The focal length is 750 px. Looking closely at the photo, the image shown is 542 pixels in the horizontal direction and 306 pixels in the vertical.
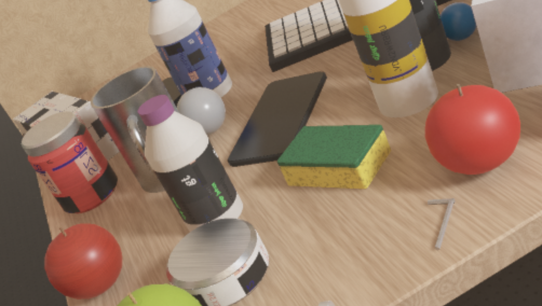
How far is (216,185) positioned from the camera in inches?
27.16

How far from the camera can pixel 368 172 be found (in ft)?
2.200

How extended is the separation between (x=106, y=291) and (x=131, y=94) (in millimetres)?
236

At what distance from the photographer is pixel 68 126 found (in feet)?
2.632

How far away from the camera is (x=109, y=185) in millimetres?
843

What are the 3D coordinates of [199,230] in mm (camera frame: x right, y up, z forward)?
(-64, -68, 657)

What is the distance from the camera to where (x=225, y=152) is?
0.828 m

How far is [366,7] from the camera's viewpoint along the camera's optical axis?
2.240 feet

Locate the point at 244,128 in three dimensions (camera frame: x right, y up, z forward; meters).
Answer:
(-0.030, 0.027, 0.837)

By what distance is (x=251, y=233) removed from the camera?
2.047 ft

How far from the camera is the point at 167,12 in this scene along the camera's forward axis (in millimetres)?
893

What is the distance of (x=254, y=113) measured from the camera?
0.857 metres

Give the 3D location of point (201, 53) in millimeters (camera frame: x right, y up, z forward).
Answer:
(-85, 122, 917)
